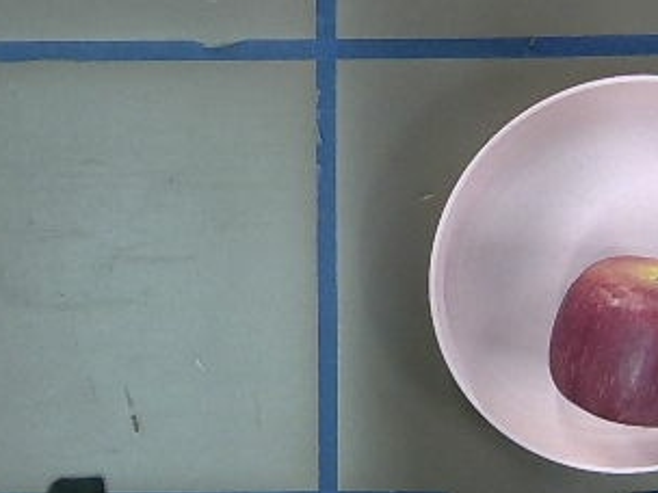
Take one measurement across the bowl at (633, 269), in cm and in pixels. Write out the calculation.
Physical size ≈ 19.6 cm
Endpoints: (633, 76), (633, 472)
Size in pixels = 472 - 76 = 396 px
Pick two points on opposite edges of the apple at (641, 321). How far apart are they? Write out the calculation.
Physical size ≈ 8.0 cm
Endpoints: (621, 423), (654, 257)
Size in pixels = √((654 - 621)² + (423 - 257)²) = 169 px
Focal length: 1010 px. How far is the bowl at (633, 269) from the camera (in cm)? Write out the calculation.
Depth = focal length · physical size / size in pixels = 1010 · 19.6 / 396 = 50.0 cm
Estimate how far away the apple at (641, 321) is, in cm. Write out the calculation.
Depth = focal length · physical size / size in pixels = 1010 · 8.0 / 169 = 47.8 cm
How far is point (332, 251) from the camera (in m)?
0.515
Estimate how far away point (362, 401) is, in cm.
53.1
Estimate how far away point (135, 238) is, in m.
0.514
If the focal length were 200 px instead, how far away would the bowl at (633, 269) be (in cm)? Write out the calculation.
Depth = focal length · physical size / size in pixels = 200 · 19.6 / 396 = 9.9 cm
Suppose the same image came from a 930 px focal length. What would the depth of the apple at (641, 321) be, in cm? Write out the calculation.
Depth = focal length · physical size / size in pixels = 930 · 8.0 / 169 = 44.0 cm
